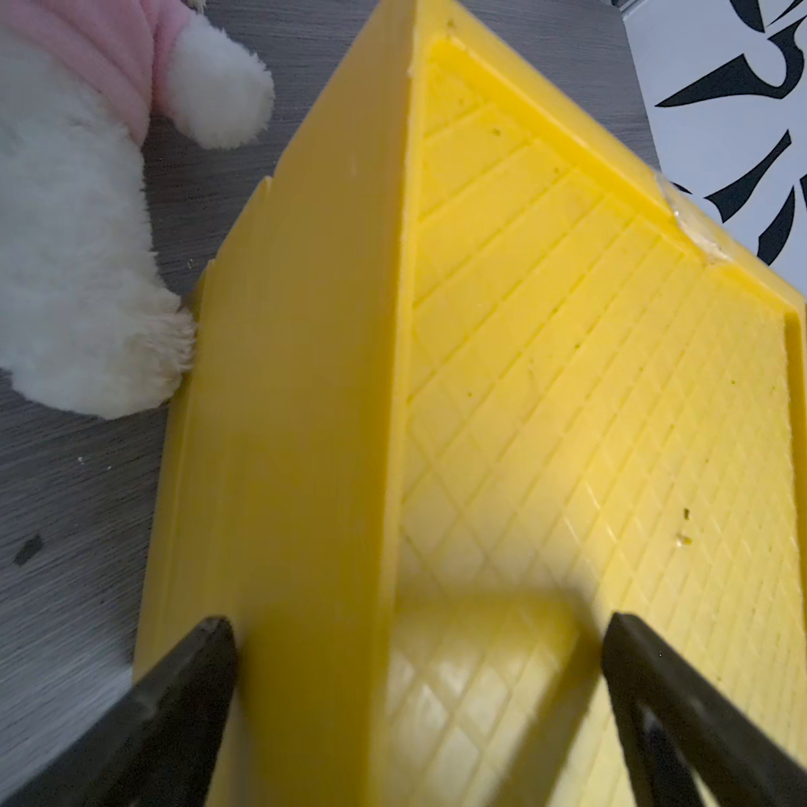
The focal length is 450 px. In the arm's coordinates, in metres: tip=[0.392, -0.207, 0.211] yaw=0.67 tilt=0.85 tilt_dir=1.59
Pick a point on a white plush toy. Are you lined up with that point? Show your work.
White plush toy: at (11, 93)
Where the gripper would land if lowered vertically: (411, 643)
Error right in the image ≈ -0.096 m
Error up in the image ≈ 0.162 m
Image right, in the arm's axes = (cos(yaw), sin(yaw)) = (cos(0.67), sin(0.67)) = (0.784, 0.621)
Image up, in the arm's axes = (-sin(yaw), cos(yaw)) = (-0.621, 0.784)
Move = error right * image right + error up * image up = -0.096 * (0.784, 0.621) + 0.162 * (-0.621, 0.784) = (-0.176, 0.067) m
Target = tip + move = (0.392, -0.207) + (-0.176, 0.067) = (0.216, -0.140) m
Distance to move = sqrt((-0.176)^2 + 0.067^2) = 0.188 m
Lined up (within 0.02 m)? 0.188 >= 0.02, so no
